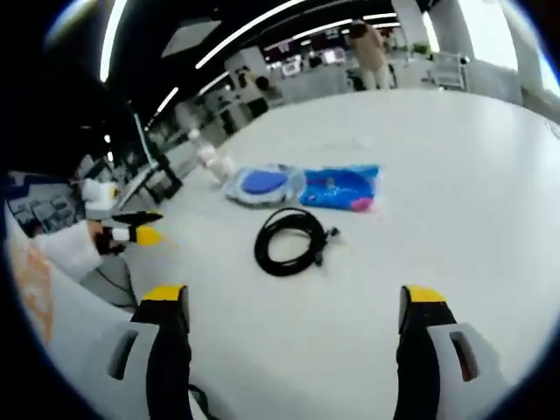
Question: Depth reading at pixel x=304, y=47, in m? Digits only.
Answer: 2.608

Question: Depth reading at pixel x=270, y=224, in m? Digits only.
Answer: 0.293

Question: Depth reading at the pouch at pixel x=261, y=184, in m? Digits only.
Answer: 0.392

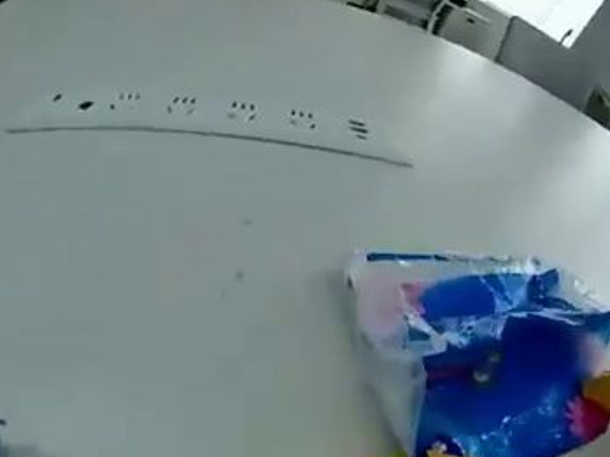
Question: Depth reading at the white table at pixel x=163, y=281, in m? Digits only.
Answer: 0.139

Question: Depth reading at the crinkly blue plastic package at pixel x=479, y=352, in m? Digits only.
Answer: 0.115

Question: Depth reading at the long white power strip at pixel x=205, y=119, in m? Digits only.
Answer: 0.224

